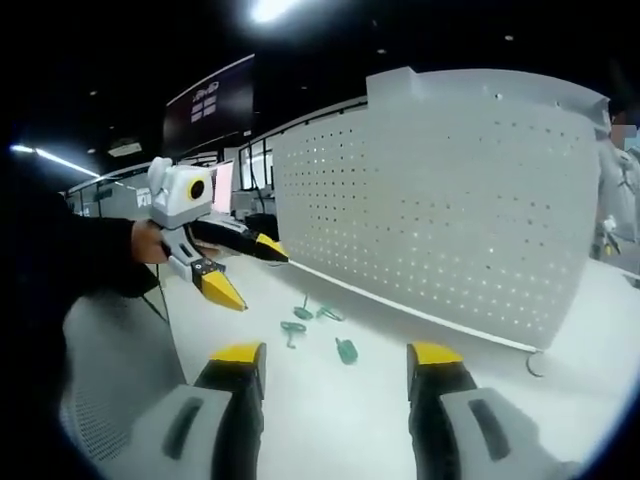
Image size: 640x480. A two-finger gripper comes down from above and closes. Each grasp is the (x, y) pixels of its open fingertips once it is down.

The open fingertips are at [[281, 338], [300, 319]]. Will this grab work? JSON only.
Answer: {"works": true}

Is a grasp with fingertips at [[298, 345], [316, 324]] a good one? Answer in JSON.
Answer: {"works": false, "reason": "misses"}

